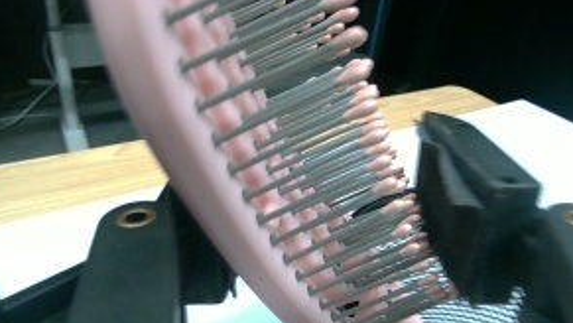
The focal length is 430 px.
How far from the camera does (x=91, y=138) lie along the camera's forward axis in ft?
5.03

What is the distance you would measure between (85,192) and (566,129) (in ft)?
1.61

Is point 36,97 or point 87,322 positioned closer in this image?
point 87,322

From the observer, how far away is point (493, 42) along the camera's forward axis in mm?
1258

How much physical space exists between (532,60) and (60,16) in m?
1.40

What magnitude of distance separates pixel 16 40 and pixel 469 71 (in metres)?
1.46

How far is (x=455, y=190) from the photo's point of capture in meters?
0.08

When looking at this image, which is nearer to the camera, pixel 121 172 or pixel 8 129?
pixel 121 172

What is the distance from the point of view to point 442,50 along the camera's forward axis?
136.6cm

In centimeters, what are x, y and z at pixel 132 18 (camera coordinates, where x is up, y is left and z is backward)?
(1.9, 2.0, -5.6)

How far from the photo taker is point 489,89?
1.29 m

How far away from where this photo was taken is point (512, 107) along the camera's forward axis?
507 millimetres

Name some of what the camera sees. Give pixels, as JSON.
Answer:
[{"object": "brush", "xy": [225, 127]}]

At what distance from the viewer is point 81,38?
1.41 meters

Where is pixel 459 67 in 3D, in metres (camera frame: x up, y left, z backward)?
(0.304, -0.564, -1.366)

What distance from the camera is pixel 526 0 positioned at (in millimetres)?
1160

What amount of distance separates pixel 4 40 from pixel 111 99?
17.18 inches

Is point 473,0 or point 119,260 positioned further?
point 473,0
